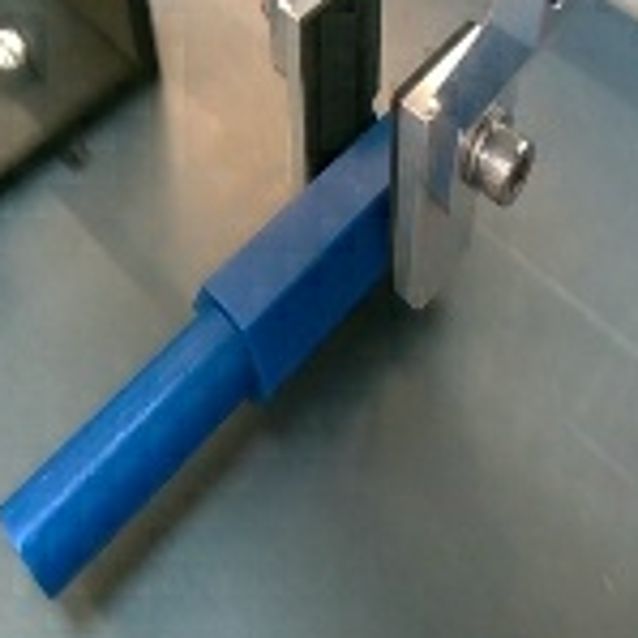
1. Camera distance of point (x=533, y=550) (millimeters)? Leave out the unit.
124
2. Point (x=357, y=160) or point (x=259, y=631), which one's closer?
point (x=259, y=631)
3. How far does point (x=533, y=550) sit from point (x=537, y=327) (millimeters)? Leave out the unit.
41
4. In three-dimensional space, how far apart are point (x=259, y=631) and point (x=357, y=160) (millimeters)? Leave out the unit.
77
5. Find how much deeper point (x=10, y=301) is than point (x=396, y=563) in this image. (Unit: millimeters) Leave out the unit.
31
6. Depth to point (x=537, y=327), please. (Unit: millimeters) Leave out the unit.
149
